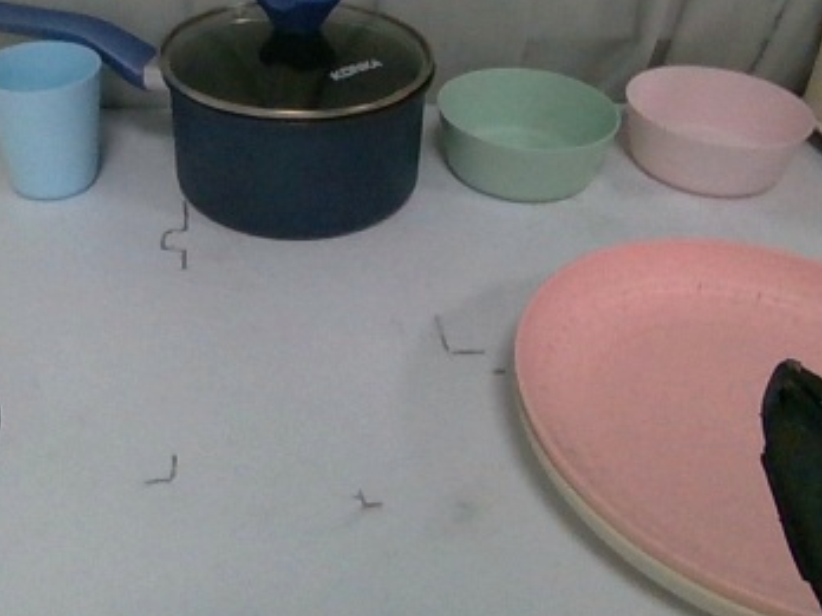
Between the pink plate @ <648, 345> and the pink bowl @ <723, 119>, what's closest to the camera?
pink plate
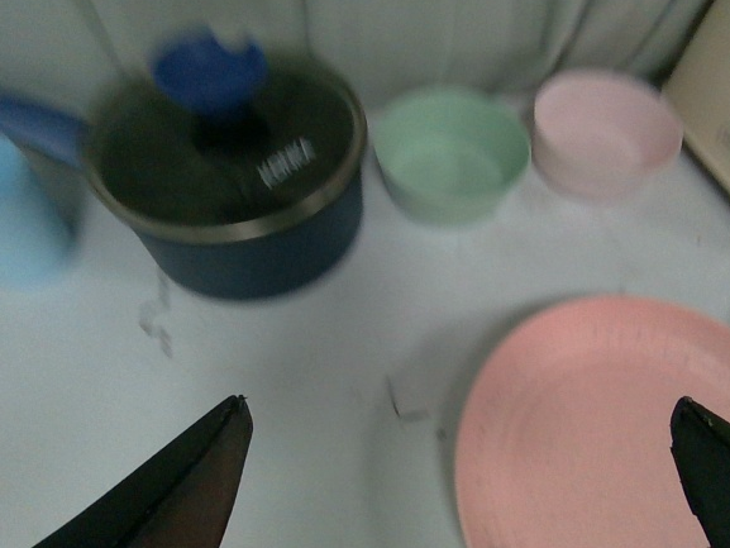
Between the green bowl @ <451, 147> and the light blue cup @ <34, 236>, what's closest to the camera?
light blue cup
